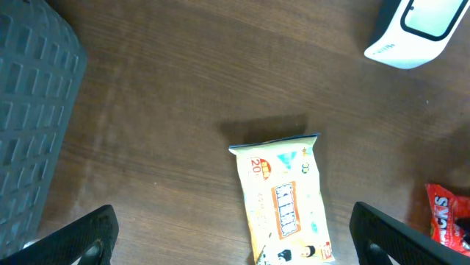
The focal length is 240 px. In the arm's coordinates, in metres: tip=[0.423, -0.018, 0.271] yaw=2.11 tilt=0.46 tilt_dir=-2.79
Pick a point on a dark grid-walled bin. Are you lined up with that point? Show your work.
Dark grid-walled bin: pixel (42, 54)
Where the gripper would land: (219, 152)
Error right in the picture ~ -0.182 m
Error up in the picture ~ 0.111 m
Picture right, in the arm's axes = (cos(yaw), sin(yaw)) = (cos(2.11), sin(2.11)) = (-0.513, 0.858)
Picture up, in the arm's axes = (-sin(yaw), cos(yaw)) = (-0.858, -0.513)
Move = error right * picture right + error up * picture up = -0.182 * (-0.513, 0.858) + 0.111 * (-0.858, -0.513) = (-0.002, -0.213) m
Goal = tip + move = (0.423, -0.018) + (-0.002, -0.213) = (0.421, -0.231) m
Length of the move = sqrt((-0.002)**2 + (-0.213)**2) = 0.213 m
Lined up (within 0.02 m)? 0.213 >= 0.02, so no
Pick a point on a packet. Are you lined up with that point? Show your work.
Packet: pixel (276, 165)
Where the gripper would land: (219, 152)
Error right in the picture ~ 0.083 m
Error up in the picture ~ -0.015 m
Picture right, in the arm's axes = (cos(yaw), sin(yaw)) = (cos(2.11), sin(2.11)) = (-0.513, 0.858)
Picture up, in the arm's axes = (-sin(yaw), cos(yaw)) = (-0.858, -0.513)
Move = error right * picture right + error up * picture up = 0.083 * (-0.513, 0.858) + (-0.015) * (-0.858, -0.513) = (-0.030, 0.079) m
Goal = tip + move = (0.423, -0.018) + (-0.030, 0.079) = (0.393, 0.061) m
Length of the move = sqrt((-0.030)**2 + 0.079**2) = 0.085 m
Lined up (within 0.02 m)? 0.085 >= 0.02, so no
